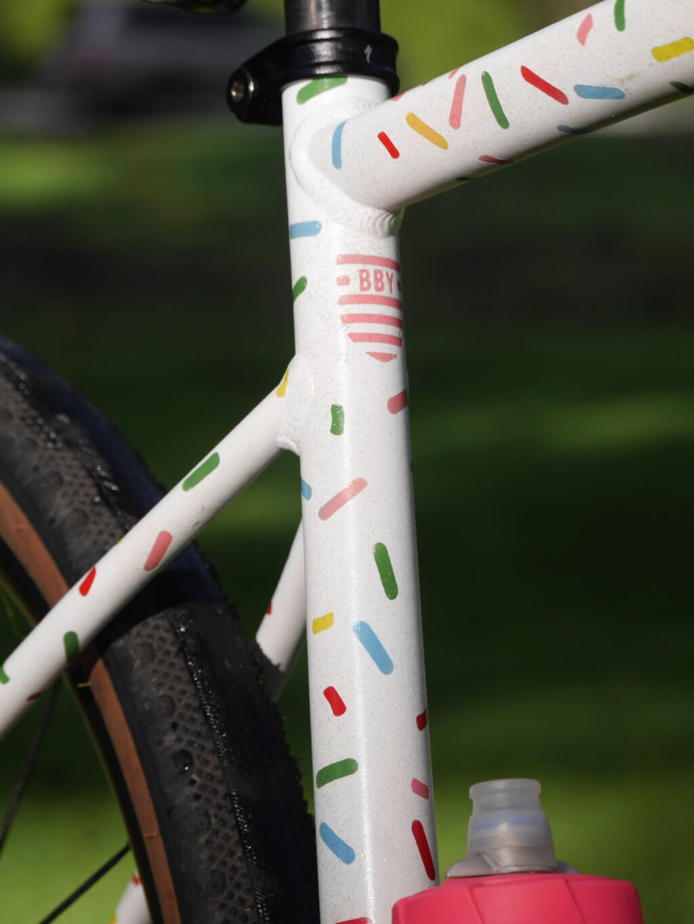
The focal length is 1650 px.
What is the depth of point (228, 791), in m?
0.514
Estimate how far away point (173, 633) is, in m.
0.539
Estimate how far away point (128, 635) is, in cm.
53.8
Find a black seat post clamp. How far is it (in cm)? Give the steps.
Position in the image: (308, 66)
Opposite edges: (226, 93), (394, 40)
Apparent size = √((394 − 226)² + (93 − 40)²) = 176 px
Physical size ≈ 5.4 cm
Depth = focal length × physical size ÷ apparent size = 1650 × 5.4 ÷ 176 = 50.6 cm
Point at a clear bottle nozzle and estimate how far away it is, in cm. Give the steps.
Position in the image: (506, 830)
Opposite edges: (496, 872), (519, 779)
Apparent size = √((519 − 496)² + (872 − 779)²) = 96 px
Physical size ≈ 2.5 cm
Depth = focal length × physical size ÷ apparent size = 1650 × 2.5 ÷ 96 = 43.0 cm
